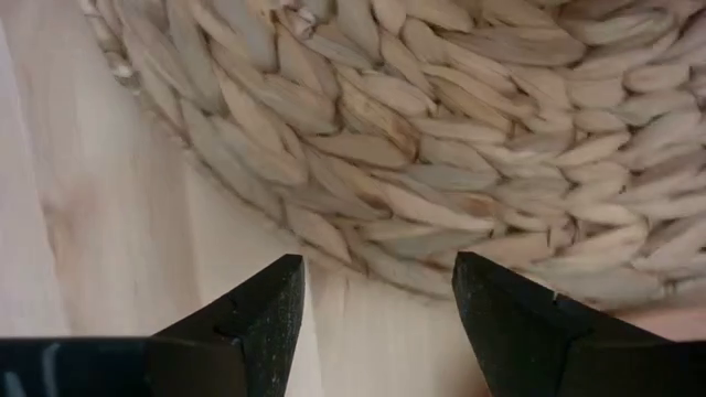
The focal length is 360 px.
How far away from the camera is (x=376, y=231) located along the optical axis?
13.6 cm

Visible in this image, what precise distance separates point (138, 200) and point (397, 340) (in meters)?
0.113

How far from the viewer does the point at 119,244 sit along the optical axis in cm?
12.8

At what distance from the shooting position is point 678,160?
142 millimetres

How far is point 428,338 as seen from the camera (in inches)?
5.81

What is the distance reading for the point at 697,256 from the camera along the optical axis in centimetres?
15.5

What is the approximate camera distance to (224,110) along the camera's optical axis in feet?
0.403

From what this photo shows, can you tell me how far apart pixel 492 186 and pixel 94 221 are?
0.481ft

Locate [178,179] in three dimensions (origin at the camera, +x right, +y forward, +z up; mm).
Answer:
(-62, 128, 8)

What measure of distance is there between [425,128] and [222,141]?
0.238ft

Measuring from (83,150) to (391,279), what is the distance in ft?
0.397

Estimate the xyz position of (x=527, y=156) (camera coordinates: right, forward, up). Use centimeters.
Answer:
(6.8, 13.5, 1.7)

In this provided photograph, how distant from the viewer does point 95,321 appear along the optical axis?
0.426 ft

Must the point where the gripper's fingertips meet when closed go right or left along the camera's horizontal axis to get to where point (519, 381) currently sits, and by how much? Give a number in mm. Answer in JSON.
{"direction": "right", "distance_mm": 25}

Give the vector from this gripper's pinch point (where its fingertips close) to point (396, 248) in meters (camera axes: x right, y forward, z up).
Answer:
(0.008, 0.029, 0.000)

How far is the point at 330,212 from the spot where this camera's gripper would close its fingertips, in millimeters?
33

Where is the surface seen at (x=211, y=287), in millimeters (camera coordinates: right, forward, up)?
(-52, 134, -32)

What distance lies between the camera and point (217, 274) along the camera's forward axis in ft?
0.438

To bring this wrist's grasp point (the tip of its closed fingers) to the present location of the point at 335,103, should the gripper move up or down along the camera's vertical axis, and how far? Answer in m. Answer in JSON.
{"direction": "up", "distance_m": 0.053}

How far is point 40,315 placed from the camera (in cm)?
12.8

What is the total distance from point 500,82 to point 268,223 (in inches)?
3.93
